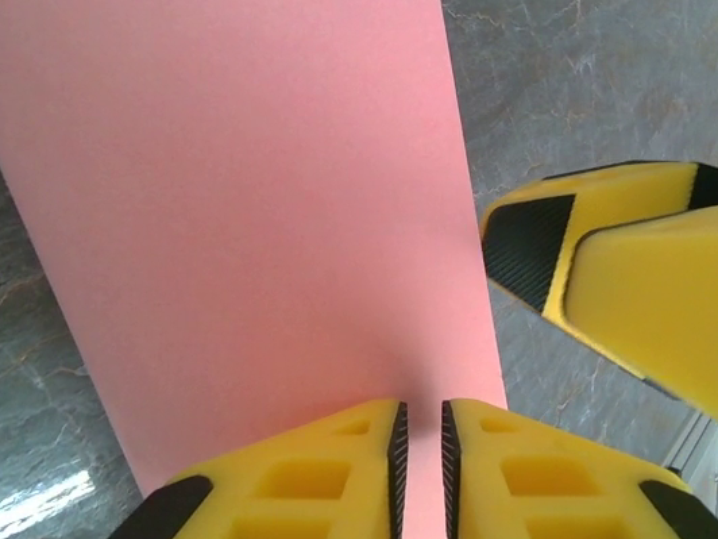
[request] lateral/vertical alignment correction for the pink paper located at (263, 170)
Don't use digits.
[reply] three centimetres to the left and four centimetres up
